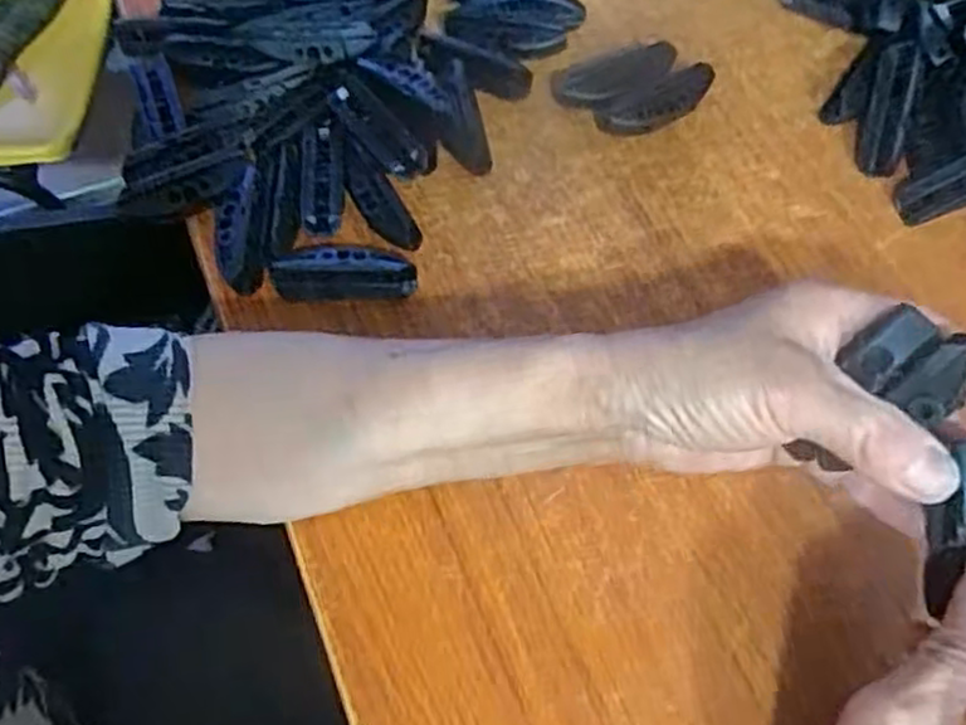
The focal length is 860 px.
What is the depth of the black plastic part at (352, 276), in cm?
42.7
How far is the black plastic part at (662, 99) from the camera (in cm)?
48.4
